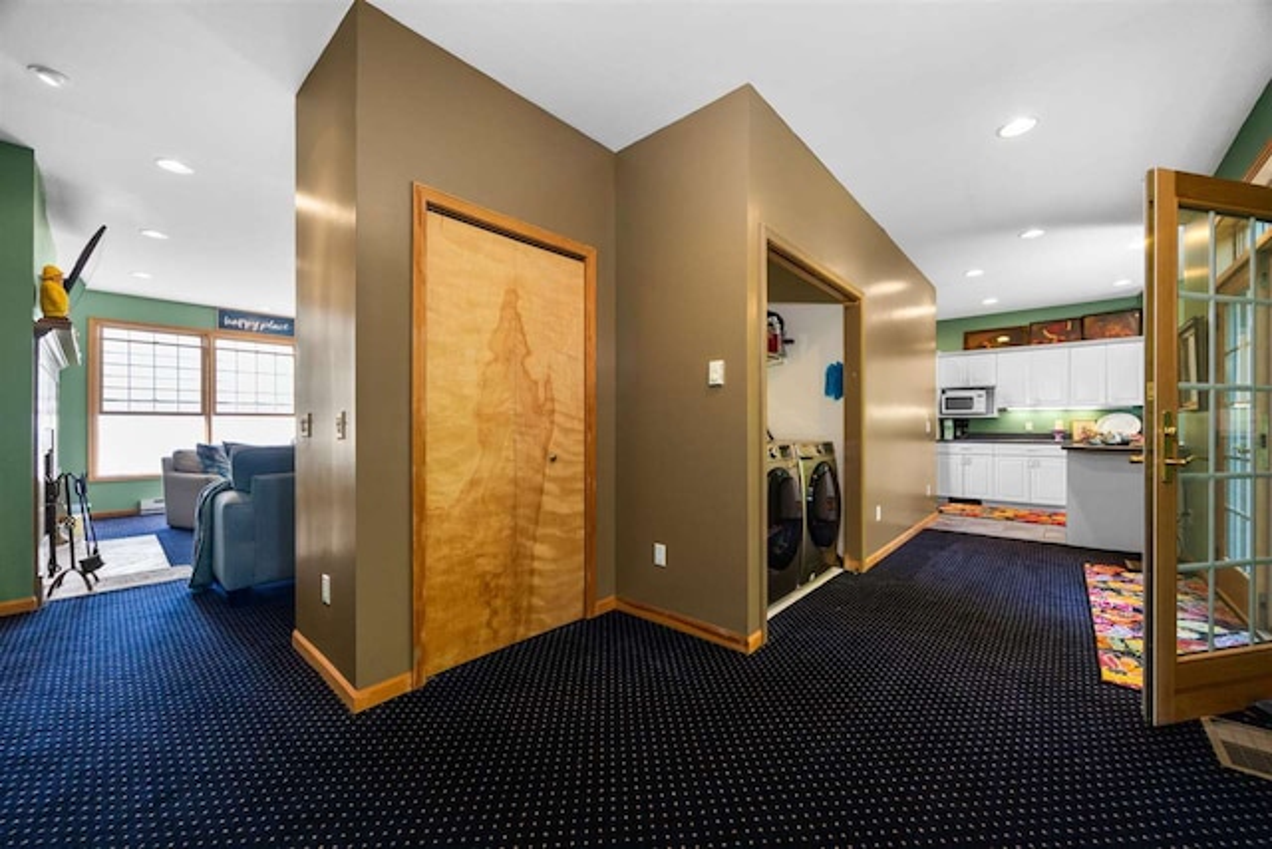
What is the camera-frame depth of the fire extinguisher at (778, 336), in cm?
403.7
